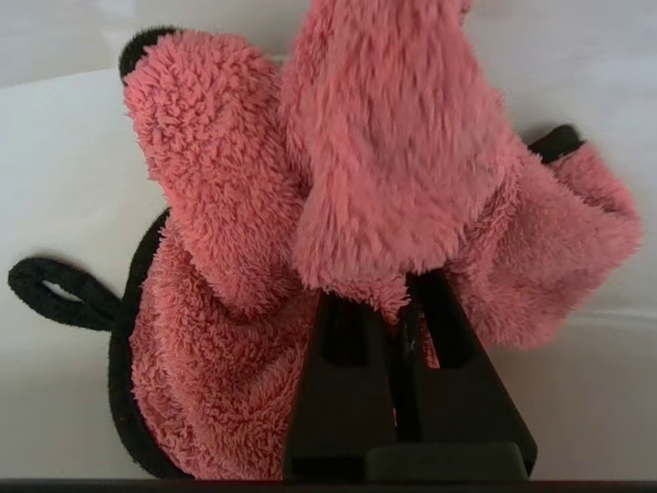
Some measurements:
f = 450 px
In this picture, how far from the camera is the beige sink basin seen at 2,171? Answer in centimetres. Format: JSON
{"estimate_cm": 15.8}
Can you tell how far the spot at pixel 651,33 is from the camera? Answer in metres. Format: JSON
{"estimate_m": 0.123}
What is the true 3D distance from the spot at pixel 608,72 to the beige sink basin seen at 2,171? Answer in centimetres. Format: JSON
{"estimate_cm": 20.1}
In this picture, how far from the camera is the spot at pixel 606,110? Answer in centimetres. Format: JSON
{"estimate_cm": 13.1}
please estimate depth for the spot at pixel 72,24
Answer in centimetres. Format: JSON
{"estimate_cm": 14.3}
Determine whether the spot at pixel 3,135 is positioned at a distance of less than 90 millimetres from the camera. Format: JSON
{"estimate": false}
